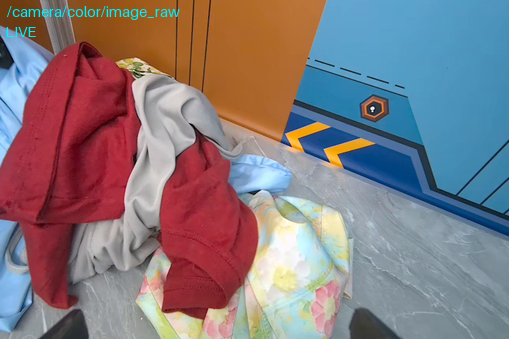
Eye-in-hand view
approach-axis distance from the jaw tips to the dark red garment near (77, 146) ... 17cm
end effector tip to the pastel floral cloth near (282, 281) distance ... 18cm
